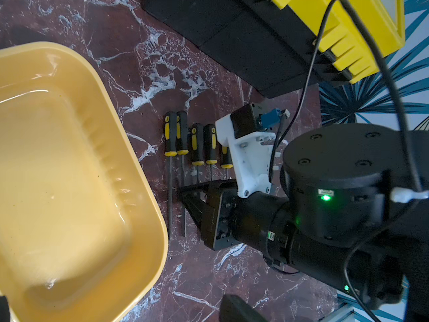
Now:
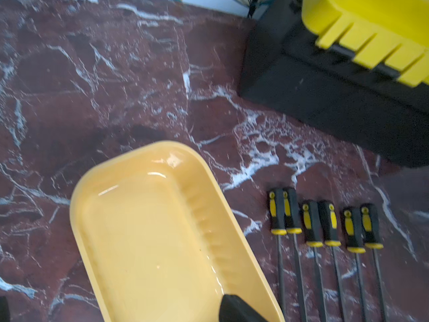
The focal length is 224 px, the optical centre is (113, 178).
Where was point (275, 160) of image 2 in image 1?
[172, 85]
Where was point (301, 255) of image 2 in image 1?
[187, 174]
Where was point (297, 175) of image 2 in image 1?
[190, 101]
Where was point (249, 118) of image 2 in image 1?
[151, 37]
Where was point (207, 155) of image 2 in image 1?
[107, 74]
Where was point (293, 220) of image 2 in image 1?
[182, 142]
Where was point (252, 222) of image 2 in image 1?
[149, 146]
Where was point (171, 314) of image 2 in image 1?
[67, 242]
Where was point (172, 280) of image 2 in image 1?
[69, 209]
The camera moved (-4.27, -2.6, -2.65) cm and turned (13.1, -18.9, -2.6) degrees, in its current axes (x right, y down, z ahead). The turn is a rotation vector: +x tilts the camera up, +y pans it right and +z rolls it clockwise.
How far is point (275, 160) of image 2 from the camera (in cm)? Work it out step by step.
Match in image 1: (172, 85)
Lens distortion: small, but non-square pixels can throw off triangulation
Depth ~ 35.2 cm
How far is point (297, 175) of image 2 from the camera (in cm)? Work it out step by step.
Match in image 1: (190, 101)
Lens distortion: small, but non-square pixels can throw off triangulation
Depth ~ 35.1 cm
